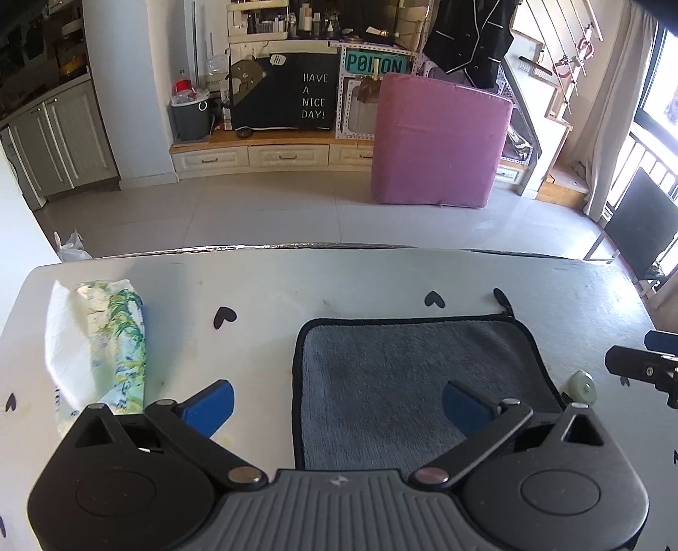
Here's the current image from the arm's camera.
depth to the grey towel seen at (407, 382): 0.319 meters
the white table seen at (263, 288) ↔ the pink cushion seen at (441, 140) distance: 1.531 meters
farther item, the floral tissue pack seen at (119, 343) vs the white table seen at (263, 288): The white table
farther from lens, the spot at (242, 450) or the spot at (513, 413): The spot at (242, 450)
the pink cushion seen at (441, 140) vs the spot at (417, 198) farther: The spot at (417, 198)
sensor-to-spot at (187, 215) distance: 1.578 meters
